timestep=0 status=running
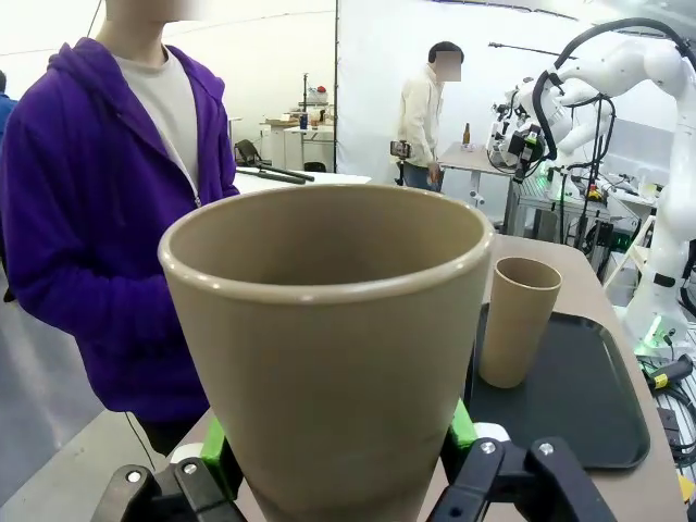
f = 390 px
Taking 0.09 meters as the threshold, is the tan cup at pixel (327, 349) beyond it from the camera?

no

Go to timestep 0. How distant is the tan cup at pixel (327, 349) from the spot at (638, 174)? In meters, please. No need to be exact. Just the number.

2.61

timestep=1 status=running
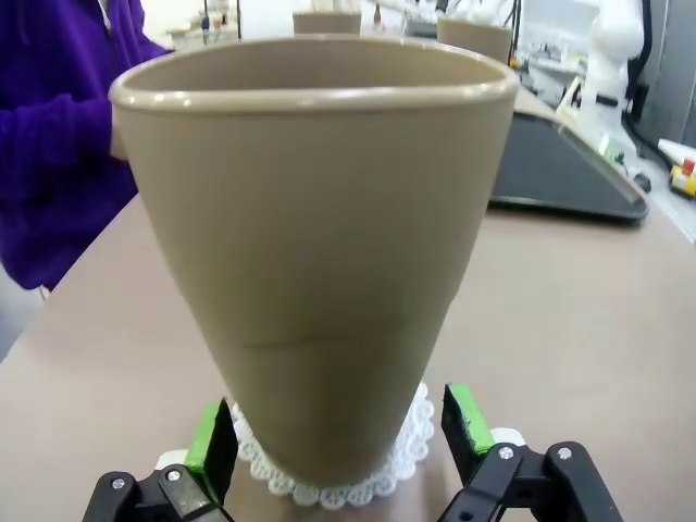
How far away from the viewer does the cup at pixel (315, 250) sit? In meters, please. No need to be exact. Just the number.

0.06

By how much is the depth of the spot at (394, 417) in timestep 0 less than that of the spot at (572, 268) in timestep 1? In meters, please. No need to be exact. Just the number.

0.20

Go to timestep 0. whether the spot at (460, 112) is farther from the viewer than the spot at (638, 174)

yes

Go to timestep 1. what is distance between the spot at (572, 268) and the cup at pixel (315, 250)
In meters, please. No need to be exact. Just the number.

0.28

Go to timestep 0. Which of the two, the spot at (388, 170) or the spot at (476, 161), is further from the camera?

spot at (388, 170)

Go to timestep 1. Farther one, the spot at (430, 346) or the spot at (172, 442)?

spot at (172, 442)

